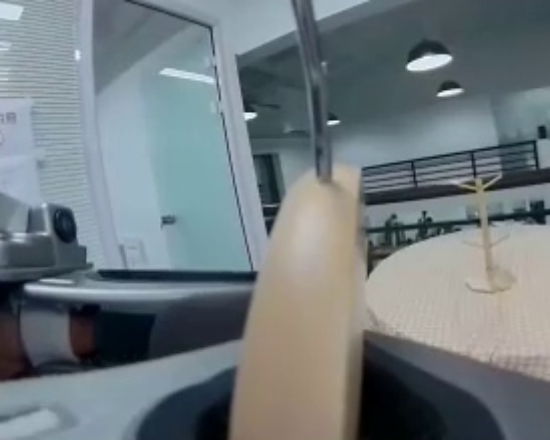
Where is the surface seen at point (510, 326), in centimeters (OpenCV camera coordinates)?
(56.4, 28.4, 59.7)

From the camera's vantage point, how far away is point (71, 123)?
124.8cm

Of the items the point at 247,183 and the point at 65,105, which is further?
the point at 247,183

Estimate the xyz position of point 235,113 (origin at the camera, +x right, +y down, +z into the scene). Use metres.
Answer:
(-0.295, -0.754, 2.095)

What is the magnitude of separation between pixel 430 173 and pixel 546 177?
636.7 cm

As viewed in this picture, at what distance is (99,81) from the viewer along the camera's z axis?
55.89 inches

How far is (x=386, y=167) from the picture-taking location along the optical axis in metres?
7.501

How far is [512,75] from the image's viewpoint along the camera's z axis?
5009 mm

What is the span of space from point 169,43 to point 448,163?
22.960ft

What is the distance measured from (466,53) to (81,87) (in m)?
7.390

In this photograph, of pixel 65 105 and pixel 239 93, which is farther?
pixel 239 93

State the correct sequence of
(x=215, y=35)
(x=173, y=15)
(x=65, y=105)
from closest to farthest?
1. (x=65, y=105)
2. (x=173, y=15)
3. (x=215, y=35)

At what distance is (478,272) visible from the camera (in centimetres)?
91.6

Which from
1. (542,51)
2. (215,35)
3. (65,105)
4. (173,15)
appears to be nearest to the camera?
(65,105)

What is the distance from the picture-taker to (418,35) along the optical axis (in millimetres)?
4940

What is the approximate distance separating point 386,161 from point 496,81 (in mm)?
3419

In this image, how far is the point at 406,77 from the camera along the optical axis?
641.5 cm

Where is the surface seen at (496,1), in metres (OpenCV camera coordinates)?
(3.759, -3.776, 3.517)

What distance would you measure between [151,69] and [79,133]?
70.4 centimetres

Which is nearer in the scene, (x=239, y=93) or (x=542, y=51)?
(x=239, y=93)

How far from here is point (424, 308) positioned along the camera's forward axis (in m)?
0.828

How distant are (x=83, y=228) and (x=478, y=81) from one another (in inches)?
302.12

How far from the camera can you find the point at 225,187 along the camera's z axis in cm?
215.2
